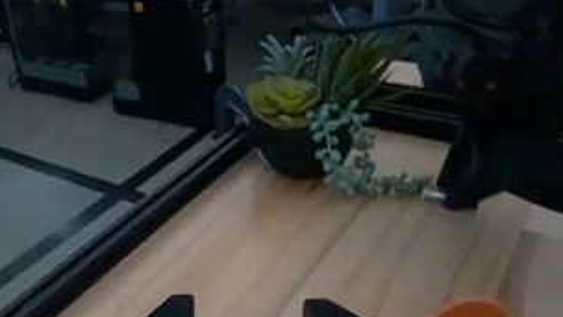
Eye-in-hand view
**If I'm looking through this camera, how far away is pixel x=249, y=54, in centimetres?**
291.4 cm

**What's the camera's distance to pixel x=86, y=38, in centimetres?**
268.7 cm

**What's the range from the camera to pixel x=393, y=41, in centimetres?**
53.2 cm

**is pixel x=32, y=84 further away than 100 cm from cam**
yes

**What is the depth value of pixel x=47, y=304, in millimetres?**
384 mm

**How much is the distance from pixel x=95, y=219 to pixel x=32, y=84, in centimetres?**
129.1 cm

